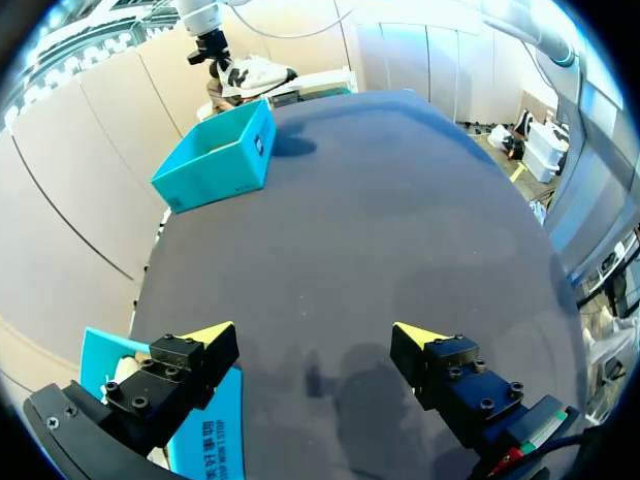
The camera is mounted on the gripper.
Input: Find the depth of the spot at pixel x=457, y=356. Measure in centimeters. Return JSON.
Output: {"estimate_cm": 5.9}
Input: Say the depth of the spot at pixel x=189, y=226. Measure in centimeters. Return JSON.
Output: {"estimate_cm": 50.1}
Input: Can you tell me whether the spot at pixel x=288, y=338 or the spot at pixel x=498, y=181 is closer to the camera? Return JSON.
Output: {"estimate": "spot at pixel x=288, y=338"}
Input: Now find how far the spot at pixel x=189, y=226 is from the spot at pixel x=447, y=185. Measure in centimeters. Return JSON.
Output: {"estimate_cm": 63.7}
